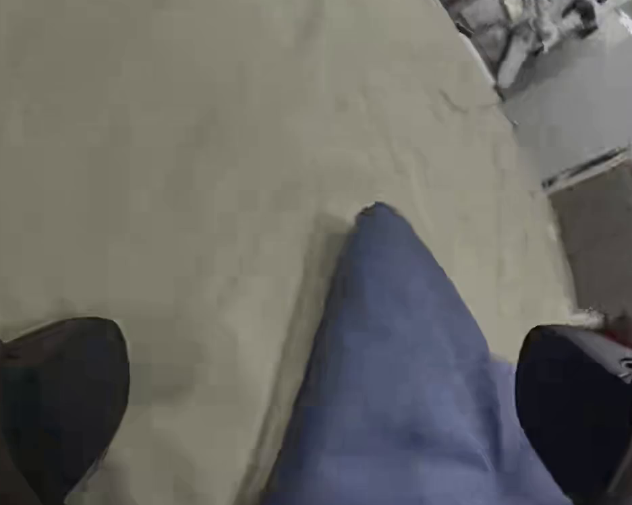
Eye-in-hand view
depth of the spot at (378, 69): 29.0 cm
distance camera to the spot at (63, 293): 9.0 cm
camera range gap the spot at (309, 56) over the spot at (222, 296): 8.0 cm
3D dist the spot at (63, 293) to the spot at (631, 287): 132.7 cm
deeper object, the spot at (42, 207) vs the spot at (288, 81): The spot at (288, 81)
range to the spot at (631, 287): 92.9 cm
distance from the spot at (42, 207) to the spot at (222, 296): 6.5 cm
